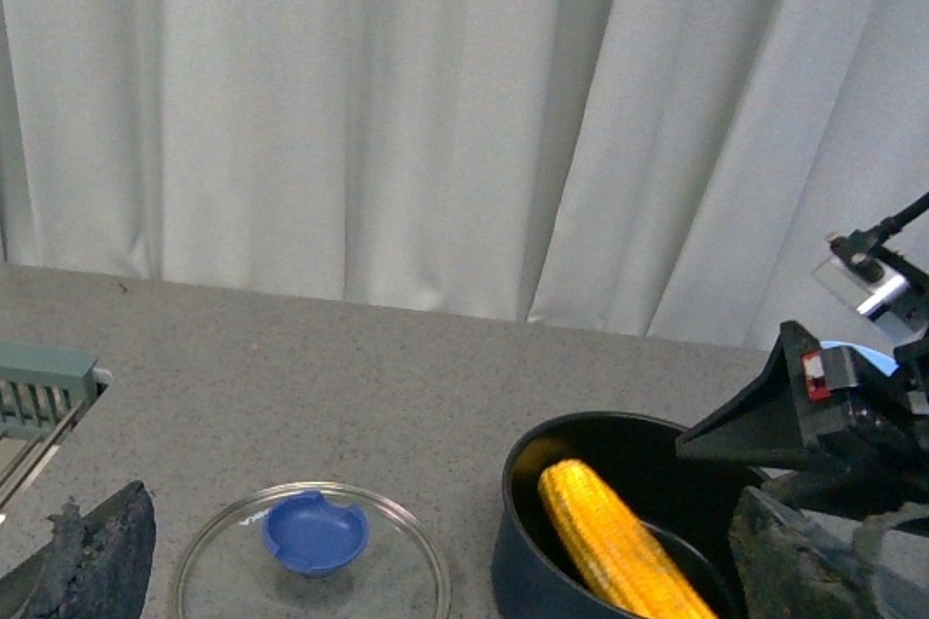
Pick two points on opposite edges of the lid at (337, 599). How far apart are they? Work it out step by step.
Actual size ≈ 16.5 cm
Opposite edges: (172, 599), (449, 599)
Size in the image = 449 − 172 = 277 px
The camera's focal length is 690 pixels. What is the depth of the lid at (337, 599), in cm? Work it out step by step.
Depth = focal length × actual size / size in the image = 690 × 16.5 / 277 = 41.1 cm
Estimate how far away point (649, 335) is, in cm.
72.1
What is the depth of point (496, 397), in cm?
61.1
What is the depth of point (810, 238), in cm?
64.9
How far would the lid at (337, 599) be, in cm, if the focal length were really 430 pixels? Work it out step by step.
Depth = focal length × actual size / size in the image = 430 × 16.5 / 277 = 25.6 cm
